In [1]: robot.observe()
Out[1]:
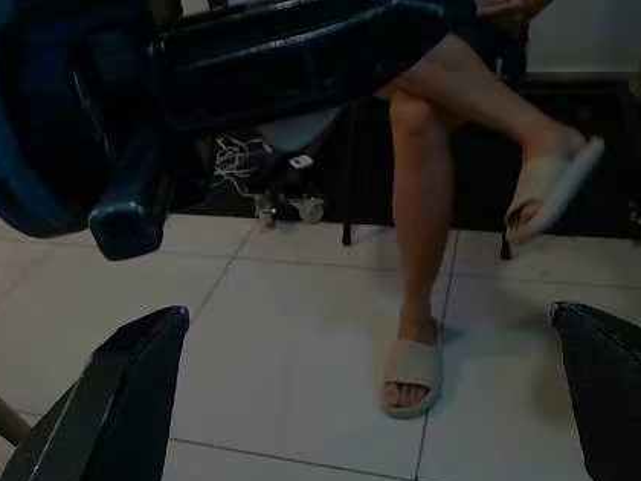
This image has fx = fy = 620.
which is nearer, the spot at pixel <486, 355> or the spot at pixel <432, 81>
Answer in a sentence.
Of the spot at pixel <486, 355> and the spot at pixel <432, 81>, nearest the camera position is the spot at pixel <432, 81>.
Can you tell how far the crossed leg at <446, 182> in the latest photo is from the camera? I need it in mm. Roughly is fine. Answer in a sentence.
The distance between the lens and the crossed leg at <446, 182> in the latest photo is 1018 mm.
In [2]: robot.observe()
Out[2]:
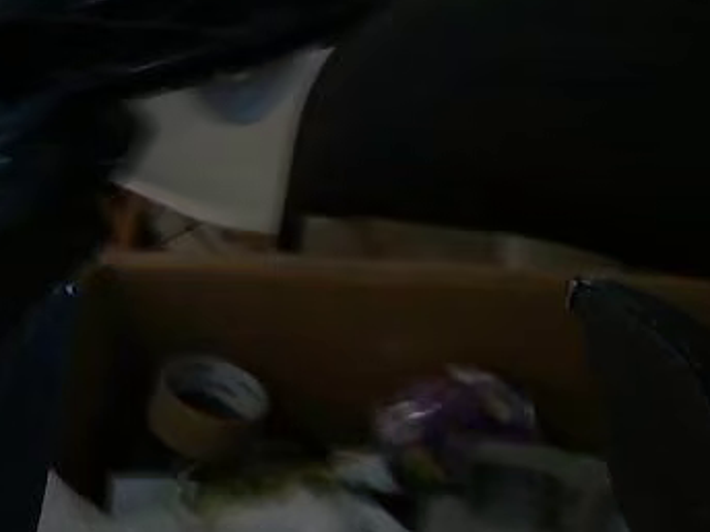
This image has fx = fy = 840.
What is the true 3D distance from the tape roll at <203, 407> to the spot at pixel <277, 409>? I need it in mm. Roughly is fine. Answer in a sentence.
The Euclidean distance from the tape roll at <203, 407> to the spot at pixel <277, 409> measures 54 mm.
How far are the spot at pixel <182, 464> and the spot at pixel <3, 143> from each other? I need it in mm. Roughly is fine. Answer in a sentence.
The segment joining the spot at pixel <182, 464> and the spot at pixel <3, 143> has a length of 363 mm.
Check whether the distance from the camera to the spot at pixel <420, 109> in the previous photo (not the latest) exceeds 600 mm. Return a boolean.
true
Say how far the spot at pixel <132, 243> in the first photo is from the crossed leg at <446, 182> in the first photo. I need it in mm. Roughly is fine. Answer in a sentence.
From the spot at pixel <132, 243> in the first photo to the crossed leg at <446, 182> in the first photo it is 911 mm.
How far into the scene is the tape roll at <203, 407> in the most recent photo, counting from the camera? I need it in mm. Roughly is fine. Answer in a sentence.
Measured from the camera, the tape roll at <203, 407> in the most recent photo is 489 mm away.
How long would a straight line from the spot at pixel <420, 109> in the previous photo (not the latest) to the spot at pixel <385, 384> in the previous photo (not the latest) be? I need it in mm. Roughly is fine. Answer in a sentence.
As the crow flies, the spot at pixel <420, 109> in the previous photo (not the latest) to the spot at pixel <385, 384> in the previous photo (not the latest) is 447 mm.
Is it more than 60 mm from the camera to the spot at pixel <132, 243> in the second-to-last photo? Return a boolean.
true
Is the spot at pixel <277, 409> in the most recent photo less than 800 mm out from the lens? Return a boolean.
true
